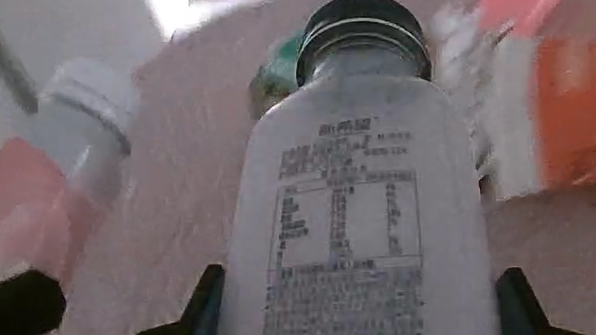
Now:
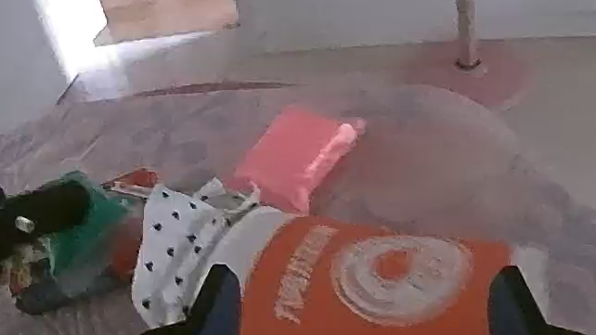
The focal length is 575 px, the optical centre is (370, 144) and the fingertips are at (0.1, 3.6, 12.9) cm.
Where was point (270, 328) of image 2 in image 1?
[562, 103]
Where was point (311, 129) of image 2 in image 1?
out of view
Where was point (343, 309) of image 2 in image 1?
out of view
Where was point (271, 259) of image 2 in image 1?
[545, 57]
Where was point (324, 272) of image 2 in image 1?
[593, 60]
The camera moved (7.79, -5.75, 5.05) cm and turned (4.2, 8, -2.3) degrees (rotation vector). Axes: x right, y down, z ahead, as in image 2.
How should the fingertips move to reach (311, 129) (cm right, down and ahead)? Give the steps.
Match in image 1: out of view, so can't triangulate
Estimated depth ≈ 28.5 cm
Right of the camera = (x − centre x) × depth / focal length = (311 − 370) × 28.5 / 575 = -2.9 cm
Down from the camera = (y − centre y) × depth / focal length = (129 − 144) × 28.5 / 575 = -0.7 cm
Offset = (right, down, depth) − fingertips = (-2.9, -0.7, 28.5) − (0.1, 3.6, 12.9) = (-3.0, -4.3, 15.6) cm
Would the fingertips close on that exact spot? no
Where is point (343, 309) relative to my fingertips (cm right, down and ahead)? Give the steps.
Match in image 1: out of view, so can't triangulate
Estimated depth ≈ 17.4 cm
Right of the camera = (x − centre x) × depth / focal length = (343 − 370) × 17.4 / 575 = -0.8 cm
Down from the camera = (y − centre y) × depth / focal length = (309 − 144) × 17.4 / 575 = 5.0 cm
Offset = (right, down, depth) − fingertips = (-0.8, 5.0, 17.4) − (0.1, 3.6, 12.9) = (-0.9, 1.4, 4.5) cm
Would the fingertips close on that exact spot? no
